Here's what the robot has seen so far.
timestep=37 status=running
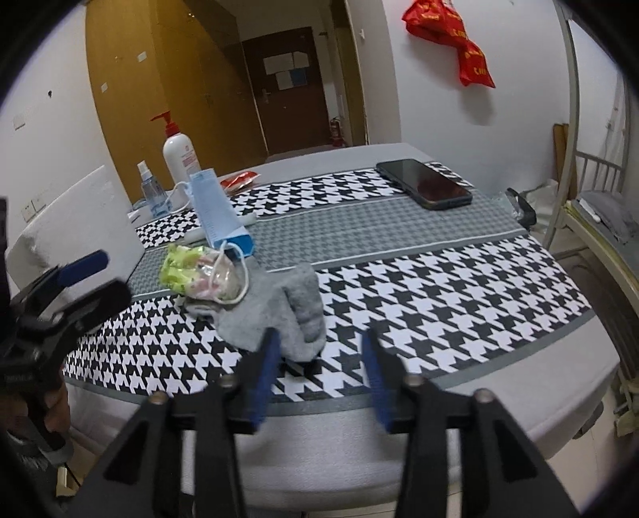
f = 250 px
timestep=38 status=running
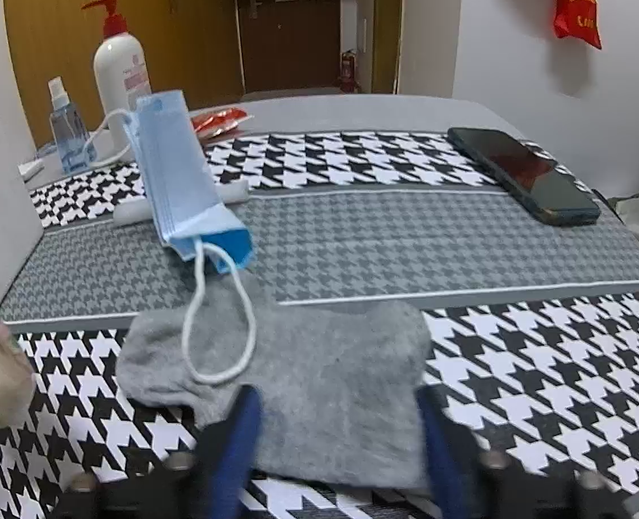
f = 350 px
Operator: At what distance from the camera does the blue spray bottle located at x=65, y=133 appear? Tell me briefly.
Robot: Roughly 0.326 meters from the viewpoint.
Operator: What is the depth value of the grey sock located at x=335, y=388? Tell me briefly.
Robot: Approximately 0.117 meters.
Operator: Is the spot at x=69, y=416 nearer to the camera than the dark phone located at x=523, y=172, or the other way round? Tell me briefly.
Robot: Should be the spot at x=69, y=416.
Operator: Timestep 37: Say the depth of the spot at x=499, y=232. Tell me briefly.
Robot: Around 0.213 meters.
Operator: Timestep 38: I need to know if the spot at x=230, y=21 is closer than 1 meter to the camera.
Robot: No.
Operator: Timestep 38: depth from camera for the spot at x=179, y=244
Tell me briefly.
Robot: 0.178 meters, roughly.
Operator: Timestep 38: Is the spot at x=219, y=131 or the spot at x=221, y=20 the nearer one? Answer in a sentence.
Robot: That would be the spot at x=219, y=131.
